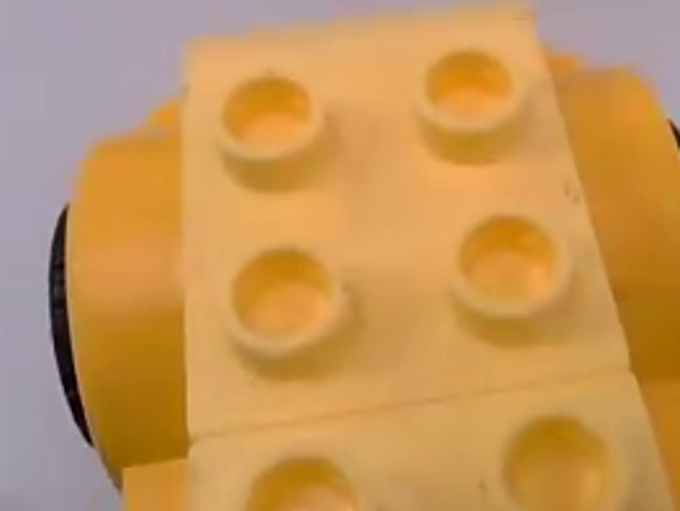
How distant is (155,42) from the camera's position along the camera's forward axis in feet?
0.482

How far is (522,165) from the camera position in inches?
3.15

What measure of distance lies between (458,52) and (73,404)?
4.8 cm

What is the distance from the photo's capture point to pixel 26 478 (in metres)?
0.116

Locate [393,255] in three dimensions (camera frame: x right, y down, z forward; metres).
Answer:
(0.004, 0.000, 0.078)

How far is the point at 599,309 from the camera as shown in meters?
0.073

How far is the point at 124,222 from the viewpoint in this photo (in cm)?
8.9

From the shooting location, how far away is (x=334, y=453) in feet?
0.228

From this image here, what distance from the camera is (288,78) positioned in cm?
8.5

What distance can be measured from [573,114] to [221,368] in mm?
38

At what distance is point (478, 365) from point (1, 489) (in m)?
0.065

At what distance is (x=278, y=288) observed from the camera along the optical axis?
78mm

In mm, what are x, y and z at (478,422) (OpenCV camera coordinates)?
(10, 12, 70)

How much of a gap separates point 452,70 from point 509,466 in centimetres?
3.5

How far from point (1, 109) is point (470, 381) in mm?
95

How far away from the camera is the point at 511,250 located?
77 millimetres

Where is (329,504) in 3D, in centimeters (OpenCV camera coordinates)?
(0.0, 1.7, 7.0)

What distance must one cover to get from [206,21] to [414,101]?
0.240ft
